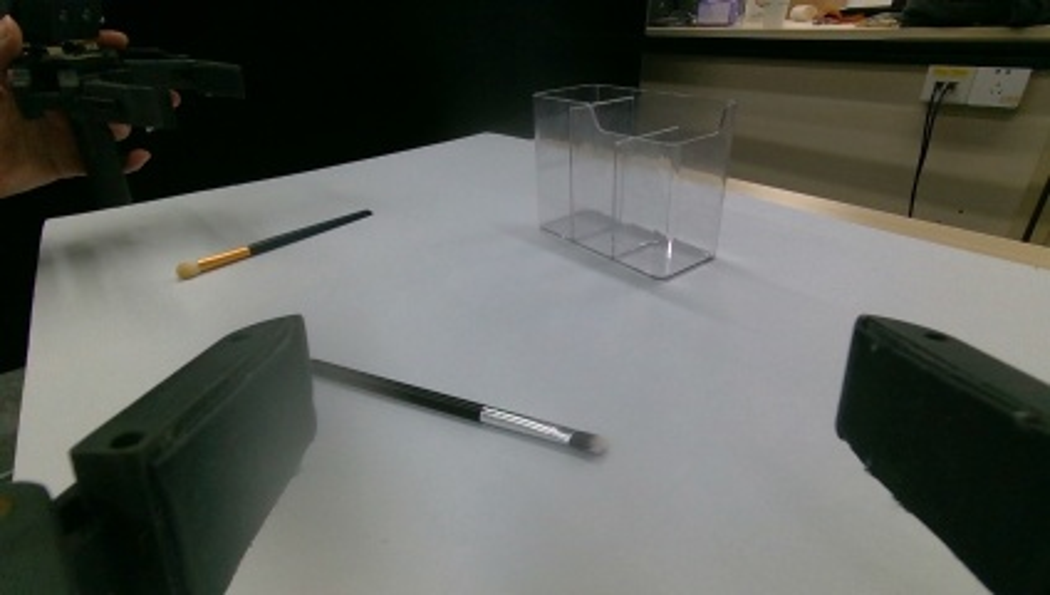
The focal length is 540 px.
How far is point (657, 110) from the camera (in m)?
0.361
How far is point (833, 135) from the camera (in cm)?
134.7
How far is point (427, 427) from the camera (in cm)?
22.9
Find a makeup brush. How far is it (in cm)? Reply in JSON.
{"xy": [201, 266], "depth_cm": 37.1}
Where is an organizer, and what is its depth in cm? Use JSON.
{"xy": [632, 142], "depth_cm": 31.1}
